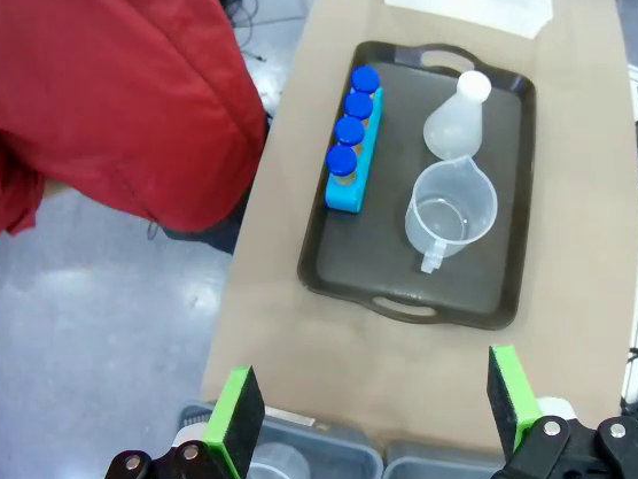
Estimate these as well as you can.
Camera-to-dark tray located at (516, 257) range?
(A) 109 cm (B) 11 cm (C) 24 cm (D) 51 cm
D
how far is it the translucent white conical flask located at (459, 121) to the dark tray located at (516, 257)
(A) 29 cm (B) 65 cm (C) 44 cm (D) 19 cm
D
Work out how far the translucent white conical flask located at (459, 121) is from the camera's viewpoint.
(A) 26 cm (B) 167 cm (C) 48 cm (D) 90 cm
C
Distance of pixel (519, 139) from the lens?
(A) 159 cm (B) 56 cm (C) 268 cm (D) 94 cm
B
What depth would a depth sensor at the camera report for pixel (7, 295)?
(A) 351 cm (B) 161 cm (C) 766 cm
B
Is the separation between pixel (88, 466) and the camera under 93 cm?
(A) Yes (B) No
B
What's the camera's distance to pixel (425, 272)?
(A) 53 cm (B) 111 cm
A
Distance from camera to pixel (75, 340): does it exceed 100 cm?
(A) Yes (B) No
A
